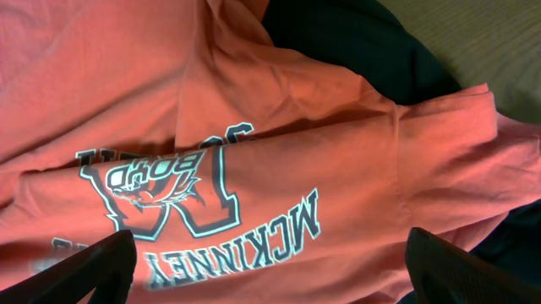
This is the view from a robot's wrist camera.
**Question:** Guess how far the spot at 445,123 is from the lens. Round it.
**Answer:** approx. 10 inches

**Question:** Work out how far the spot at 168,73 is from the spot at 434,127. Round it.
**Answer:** approx. 11 inches

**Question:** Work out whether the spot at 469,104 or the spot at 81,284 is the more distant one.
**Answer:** the spot at 469,104

